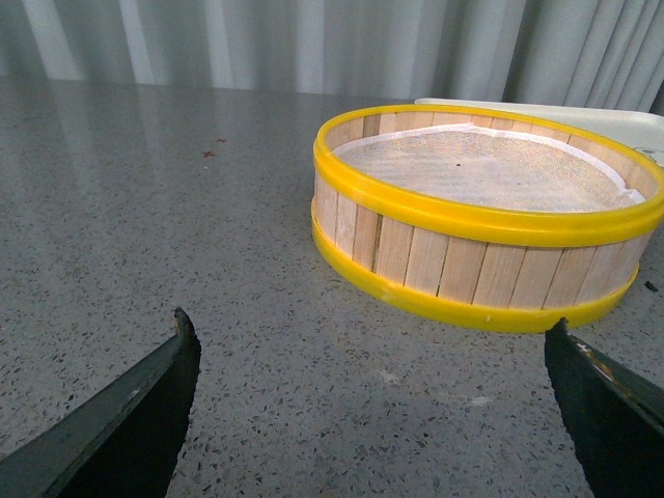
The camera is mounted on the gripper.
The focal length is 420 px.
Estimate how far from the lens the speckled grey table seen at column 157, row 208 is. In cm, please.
31.8cm
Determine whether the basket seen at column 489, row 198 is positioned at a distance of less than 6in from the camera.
No
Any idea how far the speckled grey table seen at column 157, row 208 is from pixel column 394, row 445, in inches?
9.9in
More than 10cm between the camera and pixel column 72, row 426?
No
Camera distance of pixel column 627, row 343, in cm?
21.3cm
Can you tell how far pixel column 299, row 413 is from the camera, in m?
0.167m
